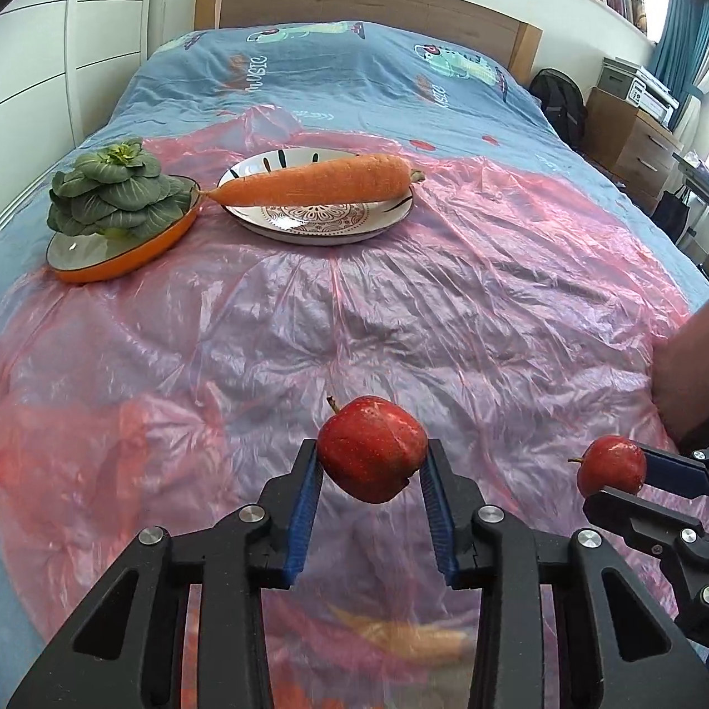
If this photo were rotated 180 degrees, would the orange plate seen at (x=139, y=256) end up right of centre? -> yes
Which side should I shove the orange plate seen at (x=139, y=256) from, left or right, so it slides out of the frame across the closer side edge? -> right
